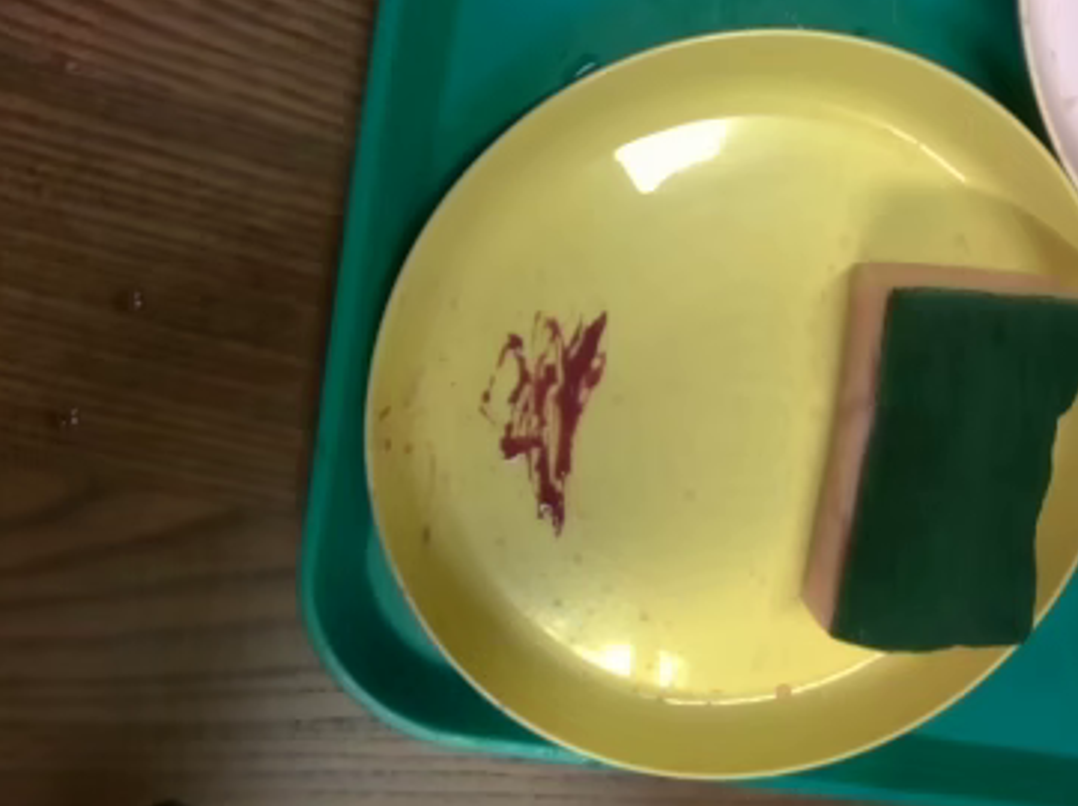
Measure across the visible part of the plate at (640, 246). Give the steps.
Actual size ~ 18.4 cm
Edges: (607, 758), (841, 37)
Apparent size = sqrt((841 - 607)**2 + (758 - 37)**2) = 758 px
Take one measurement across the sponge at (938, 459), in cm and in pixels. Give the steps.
Actual size ~ 5.3 cm
Edges: (832, 443), (1050, 477)
Apparent size = sqrt((1050 - 832)**2 + (477 - 443)**2) = 221 px
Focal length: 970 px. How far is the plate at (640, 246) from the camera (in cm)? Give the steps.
Distance from the camera = focal length * actual size / apparent size = 970 * 18.4 / 758 = 23.5 cm
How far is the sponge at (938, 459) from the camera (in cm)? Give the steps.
Distance from the camera = focal length * actual size / apparent size = 970 * 5.3 / 221 = 23.3 cm
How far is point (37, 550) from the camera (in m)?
0.24
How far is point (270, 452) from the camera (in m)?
0.24
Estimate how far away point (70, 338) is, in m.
0.22
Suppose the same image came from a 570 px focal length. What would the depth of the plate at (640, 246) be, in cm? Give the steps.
Distance from the camera = focal length * actual size / apparent size = 570 * 18.4 / 758 = 13.8 cm
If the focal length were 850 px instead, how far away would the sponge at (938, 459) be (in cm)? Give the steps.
Distance from the camera = focal length * actual size / apparent size = 850 * 5.3 / 221 = 20.4 cm
